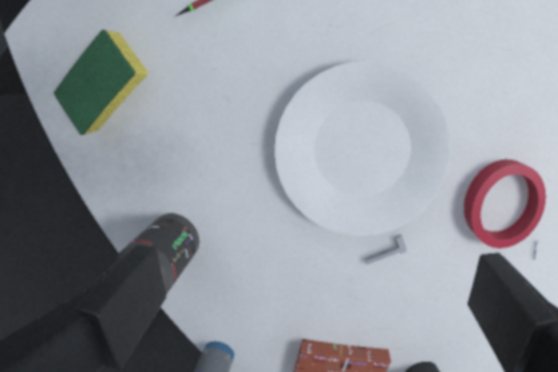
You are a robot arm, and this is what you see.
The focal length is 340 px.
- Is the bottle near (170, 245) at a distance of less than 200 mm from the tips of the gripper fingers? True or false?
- False
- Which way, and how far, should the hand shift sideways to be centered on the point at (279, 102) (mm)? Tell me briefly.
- Best guess: 41 mm to the left.
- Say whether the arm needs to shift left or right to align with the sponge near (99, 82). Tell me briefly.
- Pretty sure it's left.
